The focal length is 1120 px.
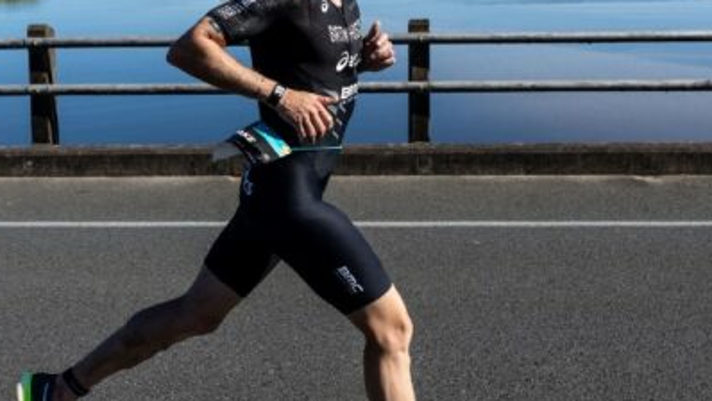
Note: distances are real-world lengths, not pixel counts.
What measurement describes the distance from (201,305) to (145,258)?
2.99 meters

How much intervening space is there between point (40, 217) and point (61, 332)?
2.59 metres

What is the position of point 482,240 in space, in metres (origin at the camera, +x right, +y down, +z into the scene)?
(0.76, 0.24, 6.80)

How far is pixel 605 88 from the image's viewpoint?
913 centimetres

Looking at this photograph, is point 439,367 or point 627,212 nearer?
point 439,367

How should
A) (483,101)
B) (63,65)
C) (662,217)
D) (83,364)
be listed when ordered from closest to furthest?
(83,364) → (662,217) → (483,101) → (63,65)

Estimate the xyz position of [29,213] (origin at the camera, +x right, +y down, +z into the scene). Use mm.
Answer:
(-2249, 91, 7717)

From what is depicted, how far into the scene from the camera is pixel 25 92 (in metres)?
9.47

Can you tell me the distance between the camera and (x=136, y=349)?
3649 millimetres

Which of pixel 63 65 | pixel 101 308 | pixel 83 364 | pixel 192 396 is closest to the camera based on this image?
pixel 83 364

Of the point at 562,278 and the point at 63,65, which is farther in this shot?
the point at 63,65

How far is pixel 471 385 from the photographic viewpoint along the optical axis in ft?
14.7

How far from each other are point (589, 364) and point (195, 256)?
263 centimetres

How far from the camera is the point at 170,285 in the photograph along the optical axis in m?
5.93

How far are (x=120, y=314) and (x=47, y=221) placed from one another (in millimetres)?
2279

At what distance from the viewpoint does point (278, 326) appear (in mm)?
5237

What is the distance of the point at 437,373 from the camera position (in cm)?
462

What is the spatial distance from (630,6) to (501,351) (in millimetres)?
51216

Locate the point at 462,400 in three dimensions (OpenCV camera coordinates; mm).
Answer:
(408, 764, 4347)

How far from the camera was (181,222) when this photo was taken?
7377 mm

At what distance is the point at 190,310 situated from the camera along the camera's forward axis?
3573mm

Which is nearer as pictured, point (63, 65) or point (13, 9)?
point (63, 65)

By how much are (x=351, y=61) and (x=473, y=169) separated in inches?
219
